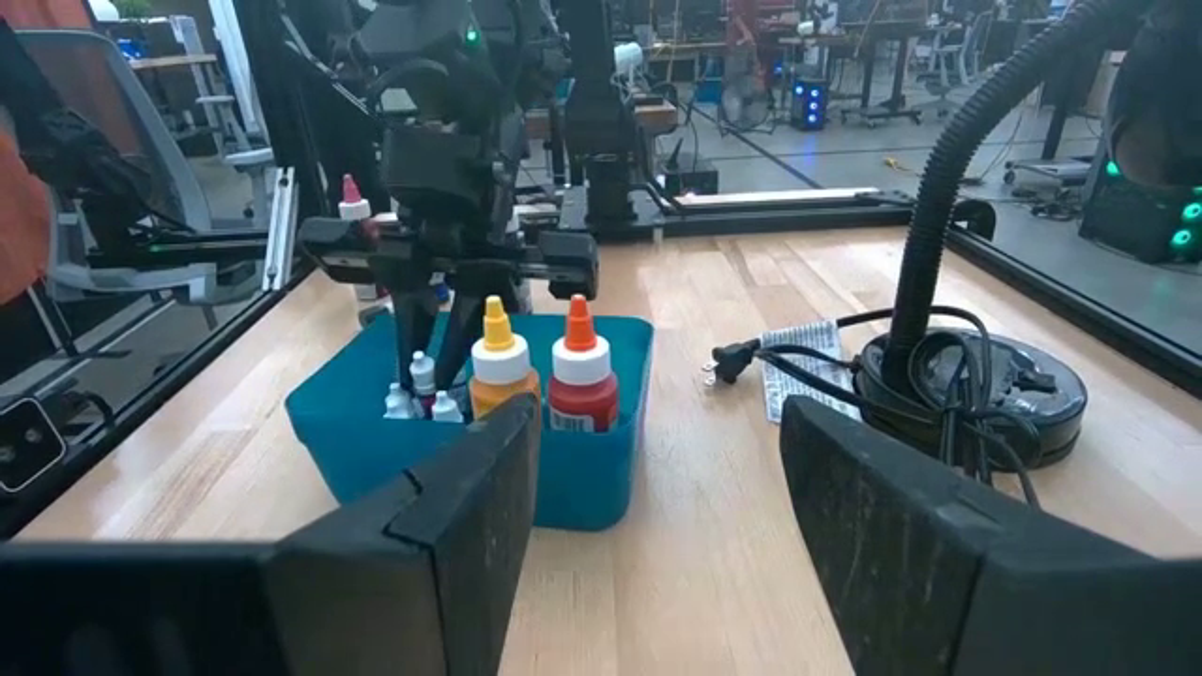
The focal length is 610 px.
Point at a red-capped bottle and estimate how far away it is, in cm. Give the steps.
Pixel: (583, 391)
Endpoints: (553, 363), (609, 363)
Span in the image = 609 − 553 = 56 px
Physical span ≈ 2.5 cm
Distance from the camera = focal length × physical span ÷ span in the image = 610 × 2.5 ÷ 56 = 27.2 cm
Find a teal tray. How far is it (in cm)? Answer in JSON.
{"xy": [365, 447], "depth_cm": 30.4}
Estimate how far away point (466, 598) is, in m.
0.070
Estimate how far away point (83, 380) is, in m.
0.447
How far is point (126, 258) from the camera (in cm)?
72.6
